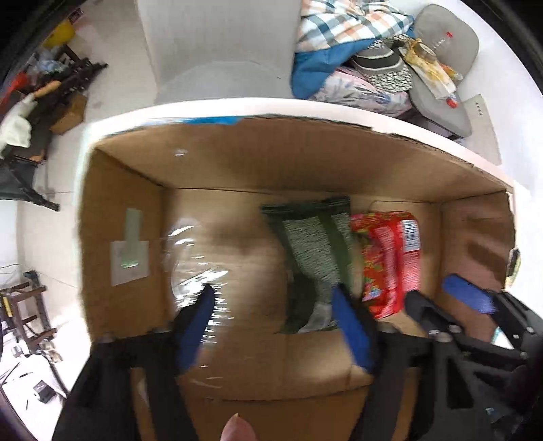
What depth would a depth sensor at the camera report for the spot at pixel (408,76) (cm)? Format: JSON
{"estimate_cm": 50.0}
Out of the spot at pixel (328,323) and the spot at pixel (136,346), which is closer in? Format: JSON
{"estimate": "spot at pixel (136,346)"}
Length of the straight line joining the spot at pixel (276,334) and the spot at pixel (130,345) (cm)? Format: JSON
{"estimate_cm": 14.8}
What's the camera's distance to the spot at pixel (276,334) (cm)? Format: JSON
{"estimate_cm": 18.4}
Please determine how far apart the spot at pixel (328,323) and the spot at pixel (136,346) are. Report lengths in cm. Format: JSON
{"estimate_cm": 12.9}
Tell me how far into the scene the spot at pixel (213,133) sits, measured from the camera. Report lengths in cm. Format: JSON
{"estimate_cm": 8.4}
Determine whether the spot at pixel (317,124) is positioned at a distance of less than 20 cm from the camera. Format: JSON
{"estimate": true}
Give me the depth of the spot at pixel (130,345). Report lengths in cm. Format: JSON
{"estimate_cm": 6.0}
